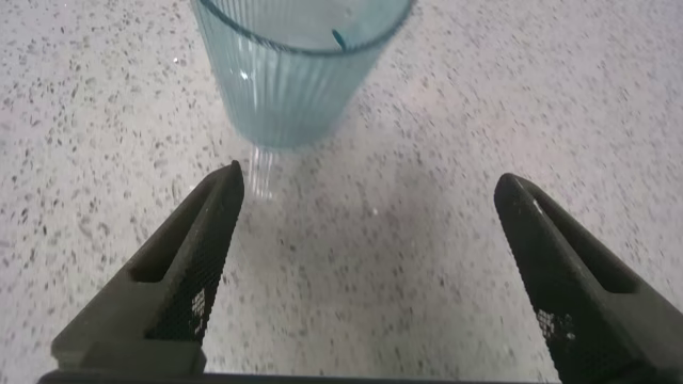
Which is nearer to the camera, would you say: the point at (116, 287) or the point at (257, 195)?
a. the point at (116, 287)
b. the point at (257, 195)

a.

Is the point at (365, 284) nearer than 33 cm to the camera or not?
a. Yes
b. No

a.

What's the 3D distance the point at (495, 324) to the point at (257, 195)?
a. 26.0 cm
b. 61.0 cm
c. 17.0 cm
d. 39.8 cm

c.

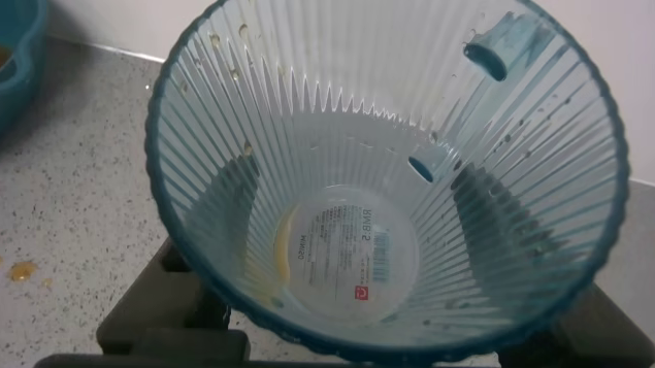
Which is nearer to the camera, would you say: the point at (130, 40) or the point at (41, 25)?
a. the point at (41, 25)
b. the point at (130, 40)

a.

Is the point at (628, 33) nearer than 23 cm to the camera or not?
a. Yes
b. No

b.

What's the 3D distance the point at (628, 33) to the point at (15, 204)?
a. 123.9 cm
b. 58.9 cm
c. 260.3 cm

b.

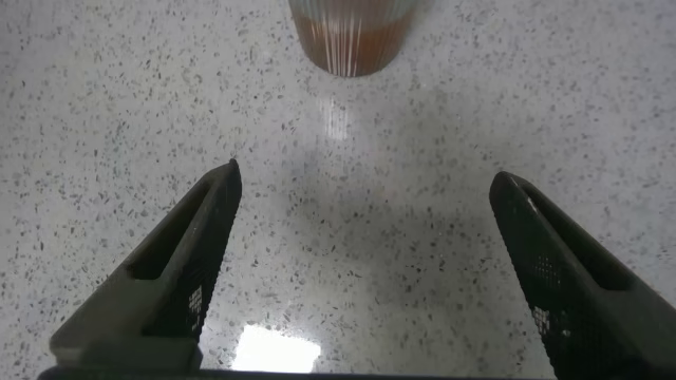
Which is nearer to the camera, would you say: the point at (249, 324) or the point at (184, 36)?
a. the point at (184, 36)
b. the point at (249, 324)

b.

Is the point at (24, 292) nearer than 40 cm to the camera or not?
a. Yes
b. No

a.

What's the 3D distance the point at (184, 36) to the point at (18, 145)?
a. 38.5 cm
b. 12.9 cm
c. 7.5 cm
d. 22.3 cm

b.

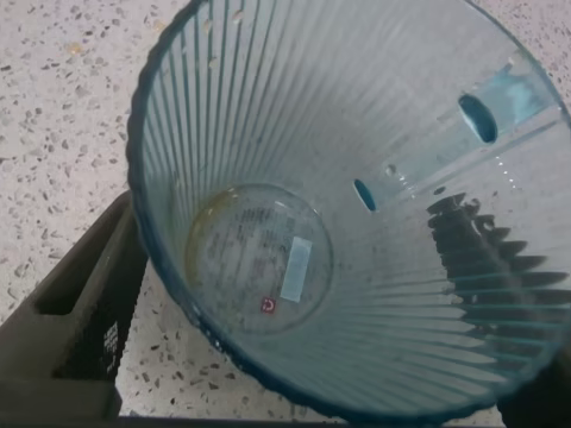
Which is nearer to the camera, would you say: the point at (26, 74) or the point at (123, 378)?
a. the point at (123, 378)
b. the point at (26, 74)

a.

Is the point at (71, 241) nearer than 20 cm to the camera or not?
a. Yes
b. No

a.

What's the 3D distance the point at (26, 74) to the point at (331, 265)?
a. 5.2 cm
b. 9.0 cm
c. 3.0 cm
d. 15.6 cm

d.

